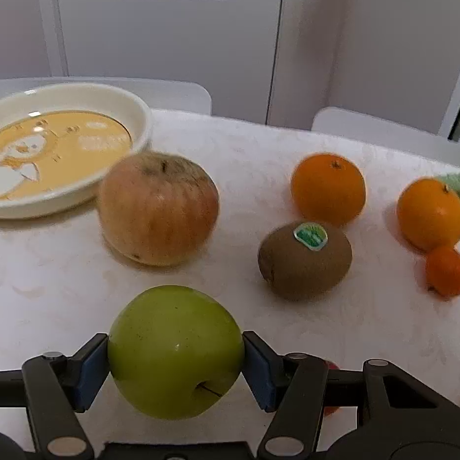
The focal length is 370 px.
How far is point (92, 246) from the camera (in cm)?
24.4
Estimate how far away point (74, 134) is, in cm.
33.1
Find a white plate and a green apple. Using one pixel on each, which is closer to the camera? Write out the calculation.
White plate: pixel (116, 103), depth ≈ 33.7 cm
Green apple: pixel (174, 348), depth ≈ 11.8 cm
Compare the depths: 11.8 < 33.7
Closer: green apple
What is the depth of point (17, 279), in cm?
22.5
